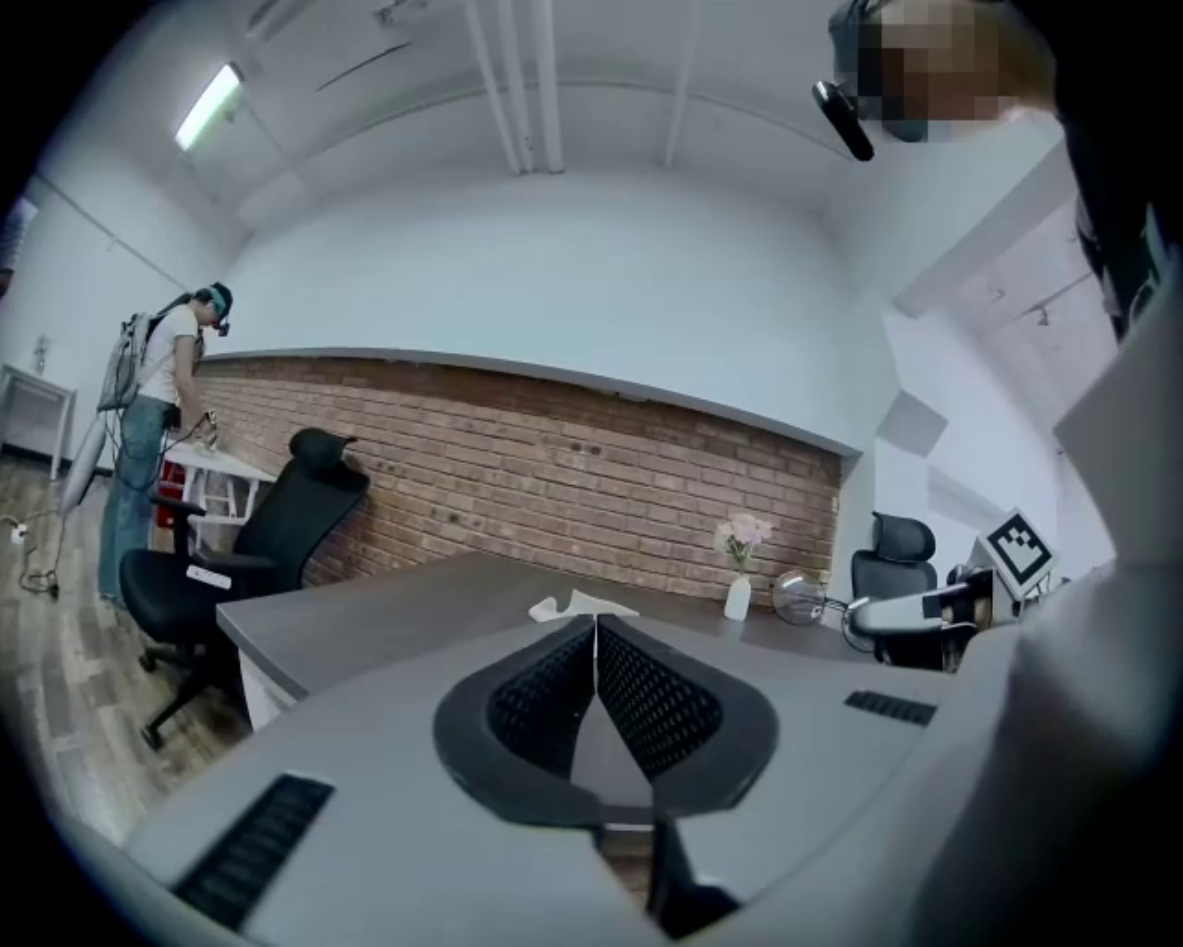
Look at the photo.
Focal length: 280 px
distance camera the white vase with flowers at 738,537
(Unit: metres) Approximately 0.691m.
